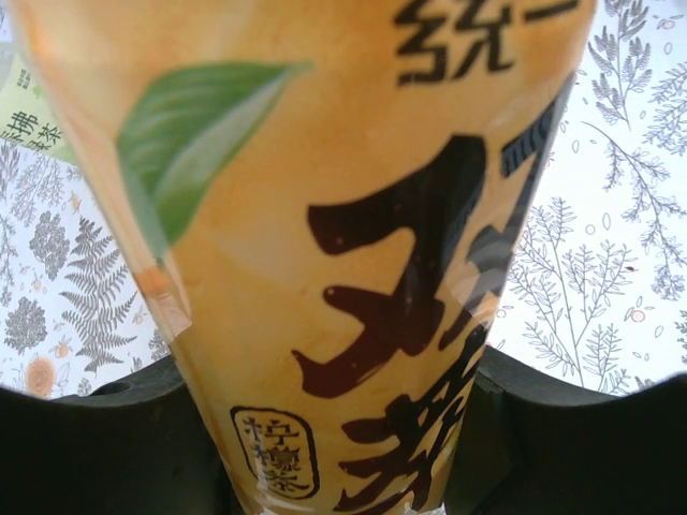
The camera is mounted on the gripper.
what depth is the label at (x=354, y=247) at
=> 5.0 centimeters
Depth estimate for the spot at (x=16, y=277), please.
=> 45.6 centimeters
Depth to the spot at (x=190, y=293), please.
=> 5.5 centimeters
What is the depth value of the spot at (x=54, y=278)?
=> 43.8 centimeters
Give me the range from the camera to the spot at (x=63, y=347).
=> 42.3 centimeters
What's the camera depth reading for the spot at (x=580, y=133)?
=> 29.1 centimeters
